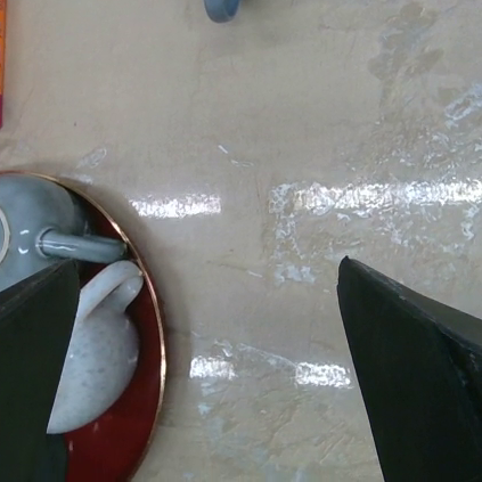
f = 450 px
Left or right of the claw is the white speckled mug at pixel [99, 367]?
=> Left.
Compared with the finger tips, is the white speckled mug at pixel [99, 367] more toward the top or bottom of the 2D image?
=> Bottom.
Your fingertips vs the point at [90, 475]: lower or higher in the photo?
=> Higher.
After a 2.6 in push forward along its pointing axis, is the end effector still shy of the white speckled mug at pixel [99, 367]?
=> No.
